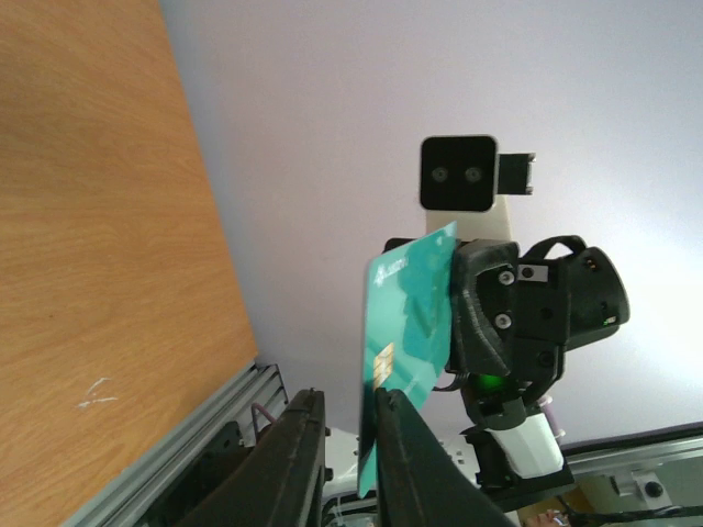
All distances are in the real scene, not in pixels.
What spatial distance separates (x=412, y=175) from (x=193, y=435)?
513 mm

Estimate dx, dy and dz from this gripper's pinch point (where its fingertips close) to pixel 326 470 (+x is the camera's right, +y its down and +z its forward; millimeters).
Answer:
(-23, 188, 356)

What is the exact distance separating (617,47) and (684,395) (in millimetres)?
550

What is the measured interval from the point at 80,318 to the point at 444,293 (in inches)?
14.58

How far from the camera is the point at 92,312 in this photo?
0.409m

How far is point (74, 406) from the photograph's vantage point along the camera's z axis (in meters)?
0.363

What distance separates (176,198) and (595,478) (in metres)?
0.781

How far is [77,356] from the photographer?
0.380m

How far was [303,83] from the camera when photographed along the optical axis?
751 mm

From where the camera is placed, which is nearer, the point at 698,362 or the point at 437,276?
the point at 437,276

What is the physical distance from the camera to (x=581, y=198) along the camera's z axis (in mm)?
678

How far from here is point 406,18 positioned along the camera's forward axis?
71.7 cm

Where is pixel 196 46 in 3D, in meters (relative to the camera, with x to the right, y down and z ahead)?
(-0.276, -0.388, 0.774)

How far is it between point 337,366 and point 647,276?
20.87 inches

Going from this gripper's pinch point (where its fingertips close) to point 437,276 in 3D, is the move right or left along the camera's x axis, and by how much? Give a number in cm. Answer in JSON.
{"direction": "right", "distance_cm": 3.1}

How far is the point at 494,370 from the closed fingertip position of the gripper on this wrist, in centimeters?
12.1

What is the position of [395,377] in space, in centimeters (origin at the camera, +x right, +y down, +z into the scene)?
(1.4, 3.3, 12.3)

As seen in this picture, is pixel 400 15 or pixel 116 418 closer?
pixel 116 418

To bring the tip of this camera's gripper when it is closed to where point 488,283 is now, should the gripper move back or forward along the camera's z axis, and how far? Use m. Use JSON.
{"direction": "forward", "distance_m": 0.112}

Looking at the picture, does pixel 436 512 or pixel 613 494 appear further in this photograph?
pixel 613 494

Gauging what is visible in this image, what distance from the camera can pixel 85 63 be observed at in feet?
1.628

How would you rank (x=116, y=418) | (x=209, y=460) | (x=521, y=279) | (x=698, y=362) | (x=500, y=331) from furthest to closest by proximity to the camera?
1. (x=698, y=362)
2. (x=209, y=460)
3. (x=116, y=418)
4. (x=521, y=279)
5. (x=500, y=331)

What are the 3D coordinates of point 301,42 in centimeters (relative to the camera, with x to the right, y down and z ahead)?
(-8.1, -38.1, 74.7)

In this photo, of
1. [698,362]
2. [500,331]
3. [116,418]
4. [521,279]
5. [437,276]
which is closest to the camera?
[437,276]

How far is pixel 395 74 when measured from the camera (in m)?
0.727

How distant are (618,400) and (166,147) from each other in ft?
2.650

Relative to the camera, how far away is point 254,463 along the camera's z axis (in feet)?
0.204
